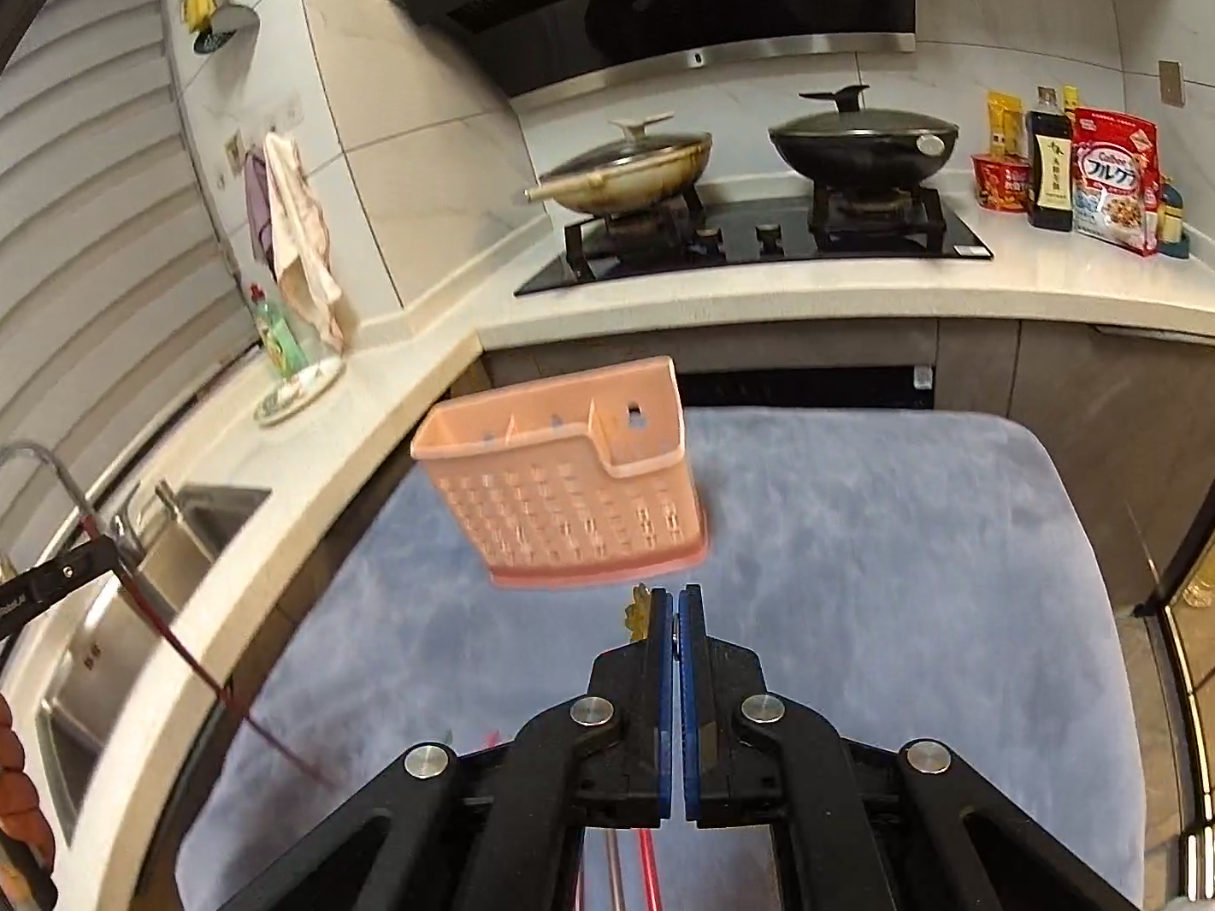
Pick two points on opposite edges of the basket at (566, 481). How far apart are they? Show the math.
Physical span: about 16.1 cm
Edge pixels: (536, 382), (577, 584)
Apparent span = sqrt((577 - 536)^2 + (584 - 382)^2) = 206 px
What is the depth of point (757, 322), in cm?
68.1
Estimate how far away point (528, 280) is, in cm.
89.0
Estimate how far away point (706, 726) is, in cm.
7.8
